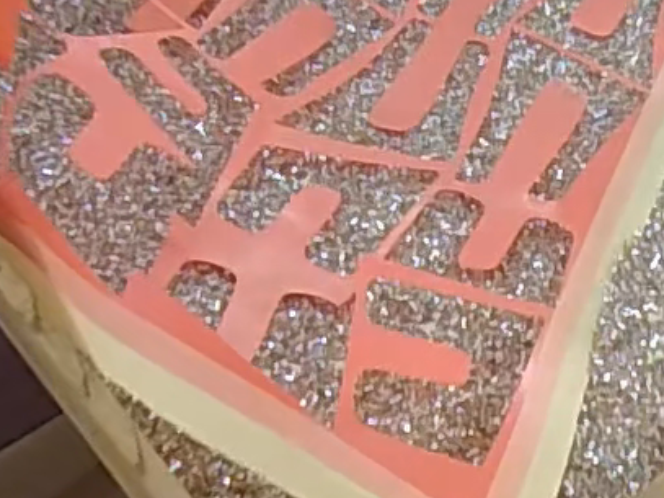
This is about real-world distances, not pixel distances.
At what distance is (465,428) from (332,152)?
8.01 inches

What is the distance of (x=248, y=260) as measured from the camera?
0.53 meters

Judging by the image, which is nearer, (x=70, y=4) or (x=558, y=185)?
(x=558, y=185)

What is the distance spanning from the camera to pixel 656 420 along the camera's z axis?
1.465ft

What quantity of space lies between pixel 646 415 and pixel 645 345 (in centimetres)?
4.4

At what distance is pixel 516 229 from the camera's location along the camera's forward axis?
54.1 centimetres

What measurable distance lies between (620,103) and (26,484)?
1.672 ft

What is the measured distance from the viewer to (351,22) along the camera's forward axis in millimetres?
677

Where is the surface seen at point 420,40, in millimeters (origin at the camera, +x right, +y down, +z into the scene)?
(65, -145, 656)

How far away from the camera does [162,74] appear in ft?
1.87

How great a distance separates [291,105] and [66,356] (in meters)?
0.25

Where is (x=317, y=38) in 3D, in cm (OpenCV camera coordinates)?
(-0.6, -14.6, 66.5)

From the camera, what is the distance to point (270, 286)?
20.26 inches

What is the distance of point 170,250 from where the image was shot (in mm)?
528

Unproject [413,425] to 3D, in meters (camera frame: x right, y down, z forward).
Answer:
(0.042, 0.086, 0.459)

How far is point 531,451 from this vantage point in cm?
42.2

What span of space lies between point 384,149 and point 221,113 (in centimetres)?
10.7

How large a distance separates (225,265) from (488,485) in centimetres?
19.3

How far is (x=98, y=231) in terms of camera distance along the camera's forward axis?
0.54 meters
